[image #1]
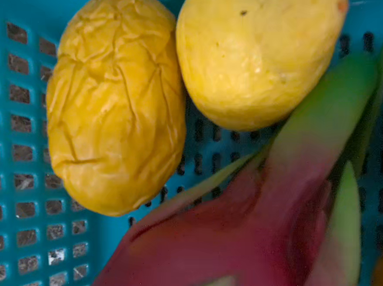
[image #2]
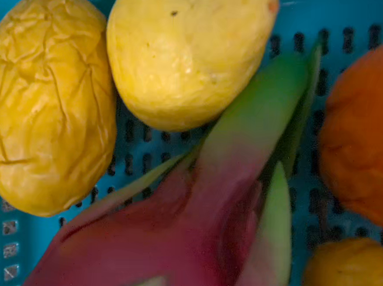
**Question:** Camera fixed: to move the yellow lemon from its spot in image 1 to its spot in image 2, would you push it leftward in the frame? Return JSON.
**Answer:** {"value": "yes"}

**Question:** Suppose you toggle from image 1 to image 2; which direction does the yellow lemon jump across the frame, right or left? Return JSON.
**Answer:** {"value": "left"}

